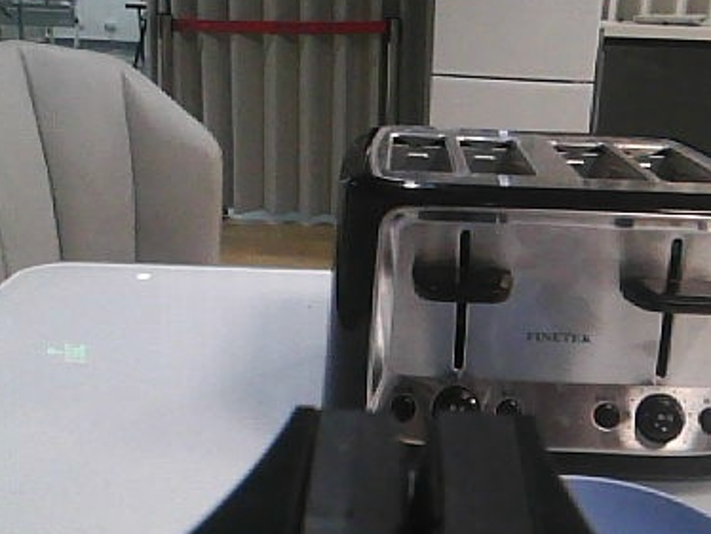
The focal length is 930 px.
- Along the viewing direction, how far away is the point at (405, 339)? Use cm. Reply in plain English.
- Relative to the camera, the point at (405, 339) sits at a depth of 51.8 cm.
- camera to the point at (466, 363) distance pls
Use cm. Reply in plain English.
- The distance between the lens and the point at (466, 363) is 52.1 cm.
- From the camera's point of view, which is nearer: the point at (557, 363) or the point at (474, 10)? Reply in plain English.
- The nearer to the camera, of the point at (557, 363) and the point at (474, 10), is the point at (557, 363).
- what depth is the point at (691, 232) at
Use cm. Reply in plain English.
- The distance from the camera to the point at (691, 232) is 49.2 cm.
